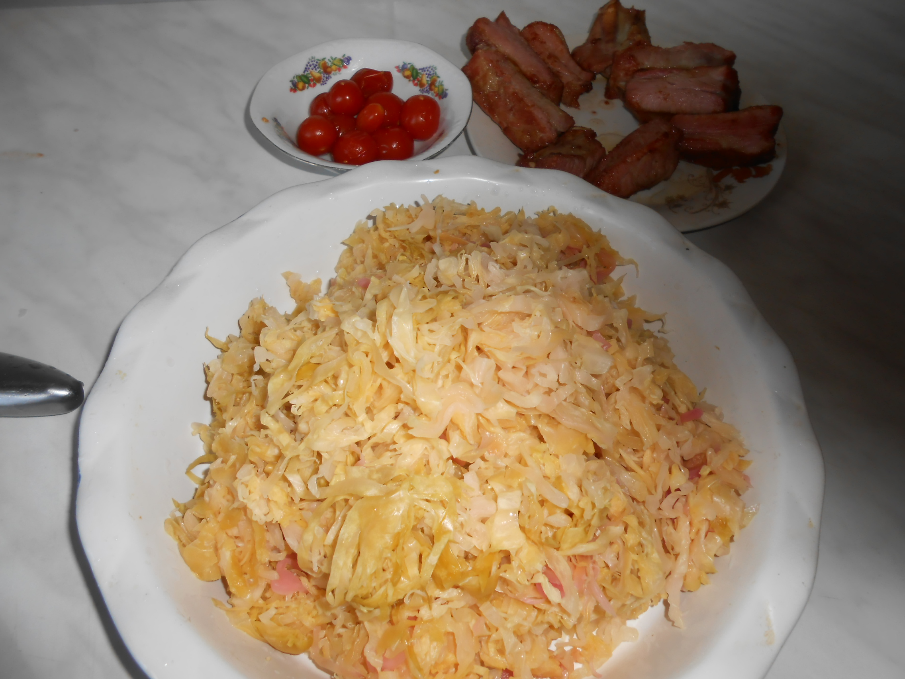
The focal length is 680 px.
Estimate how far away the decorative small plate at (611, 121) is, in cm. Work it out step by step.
Edge pixels: (474, 103), (772, 188)
Real size ~ 23.4 cm
Size in pixels = sqrt((772 - 474)**2 + (188 - 103)**2) = 310 px
Distance from the camera = focal length * real size / size in pixels = 680 * 23.4 / 310 = 51.3 cm
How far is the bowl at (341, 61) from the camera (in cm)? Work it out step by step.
Edge pixels: (251, 121), (469, 86)
Real size ~ 16.4 cm
Size in pixels = sqrt((469 - 251)**2 + (121 - 86)**2) = 221 px
Distance from the camera = focal length * real size / size in pixels = 680 * 16.4 / 221 = 50.5 cm
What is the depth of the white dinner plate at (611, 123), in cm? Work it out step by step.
Edge pixels: (466, 142), (786, 160)
Real size ~ 24.1 cm
Size in pixels = sqrt((786 - 466)**2 + (160 - 142)**2) = 321 px
Distance from the camera = focal length * real size / size in pixels = 680 * 24.1 / 321 = 51.1 cm
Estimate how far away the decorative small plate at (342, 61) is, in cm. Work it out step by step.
Edge pixels: (251, 119), (470, 85)
Real size ~ 16.4 cm
Size in pixels = sqrt((470 - 251)**2 + (119 - 85)**2) = 222 px
Distance from the camera = focal length * real size / size in pixels = 680 * 16.4 / 222 = 50.2 cm
